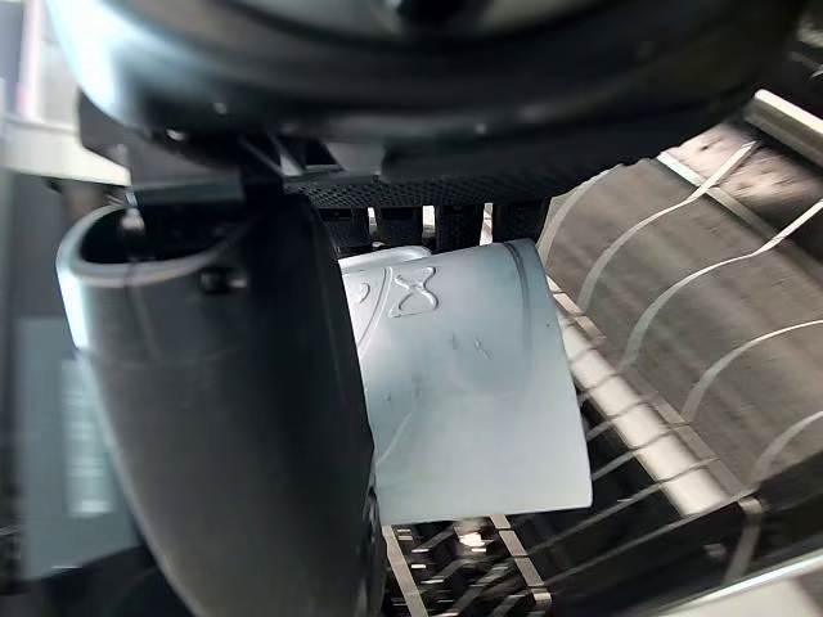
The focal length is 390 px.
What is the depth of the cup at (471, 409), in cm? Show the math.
Physical span ≈ 6.5 cm
Edge pixels: (448, 252), (488, 515)
Span in the image = √((488 − 448)² + (515 − 252)²) = 266 px
Depth = focal length × physical span ÷ span in the image = 390 × 6.5 ÷ 266 = 9.5 cm
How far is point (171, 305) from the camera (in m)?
0.045
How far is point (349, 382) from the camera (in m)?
0.070
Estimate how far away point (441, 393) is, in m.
0.092
